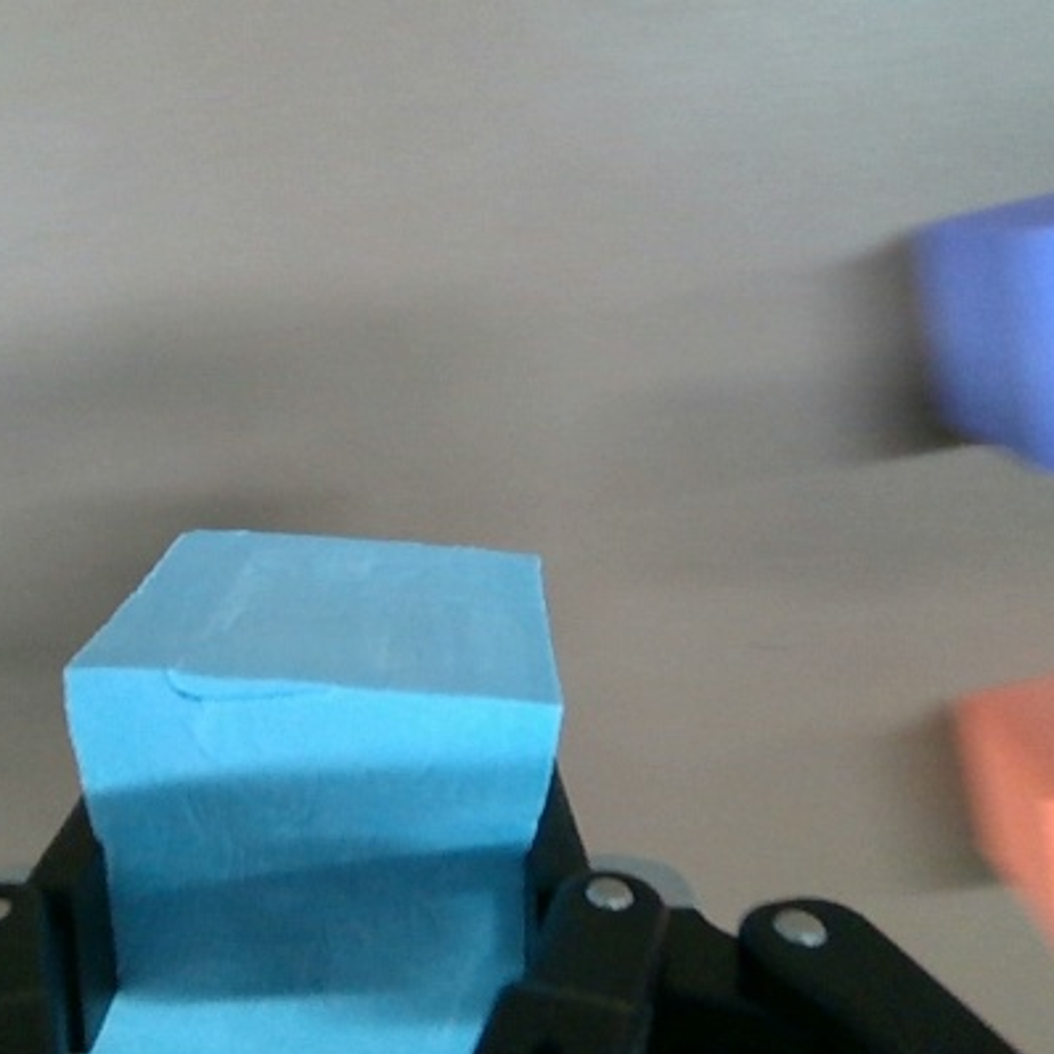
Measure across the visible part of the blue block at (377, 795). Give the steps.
Physical size ≈ 5.9 cm
Edges: (86, 795), (544, 795)
Size in the image = 544 - 86 = 458 px
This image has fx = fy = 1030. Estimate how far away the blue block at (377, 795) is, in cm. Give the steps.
Distance from the camera = focal length × physical size / size in the image = 1030 × 5.9 / 458 = 13.3 cm
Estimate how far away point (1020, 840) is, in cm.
29.1
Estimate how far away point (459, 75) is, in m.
0.292
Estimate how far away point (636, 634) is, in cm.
32.6
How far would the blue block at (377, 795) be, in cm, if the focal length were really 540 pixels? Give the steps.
Distance from the camera = focal length × physical size / size in the image = 540 × 5.9 / 458 = 7.0 cm
